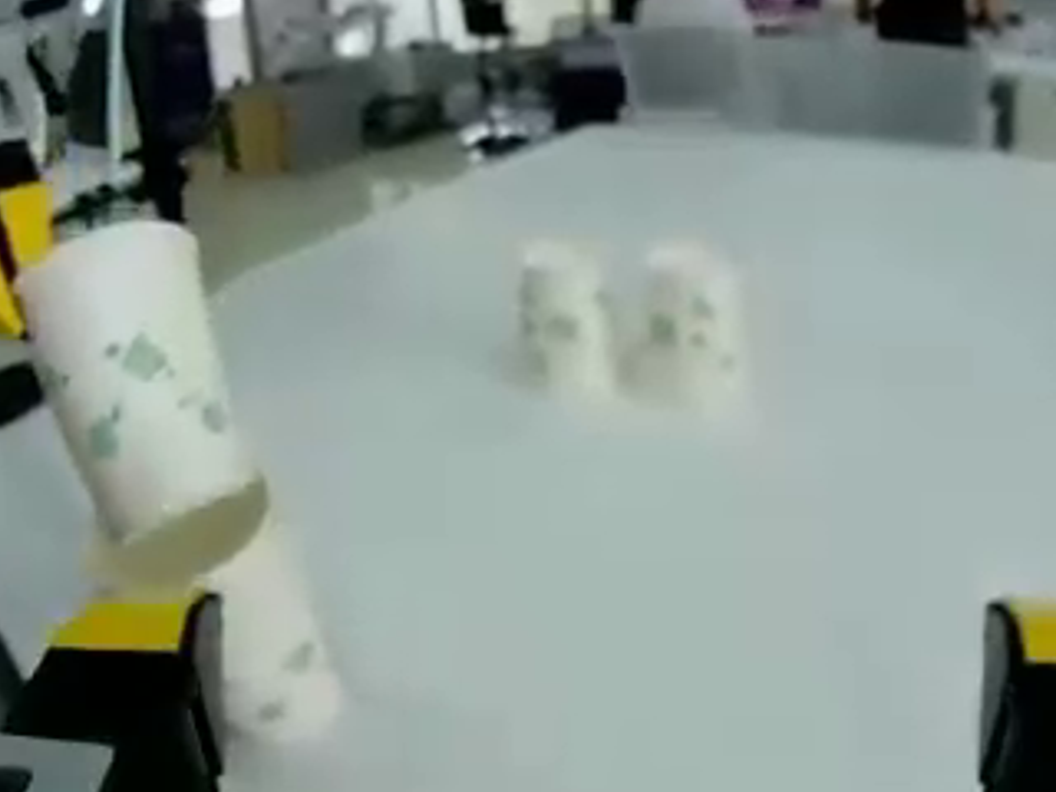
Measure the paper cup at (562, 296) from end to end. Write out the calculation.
Real size ≈ 9.0 cm
Opposite edges: (559, 244), (569, 392)
Size in the image = √((569 − 559)² + (392 − 244)²) = 148 px
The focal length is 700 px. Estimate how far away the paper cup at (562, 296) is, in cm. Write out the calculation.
Depth = focal length × real size / size in the image = 700 × 9.0 / 148 = 42.6 cm
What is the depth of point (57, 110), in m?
0.195
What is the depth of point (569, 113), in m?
4.560
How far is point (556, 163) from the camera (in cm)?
103.3
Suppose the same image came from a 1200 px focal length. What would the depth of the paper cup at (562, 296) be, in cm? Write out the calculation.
Depth = focal length × real size / size in the image = 1200 × 9.0 / 148 = 73.0 cm
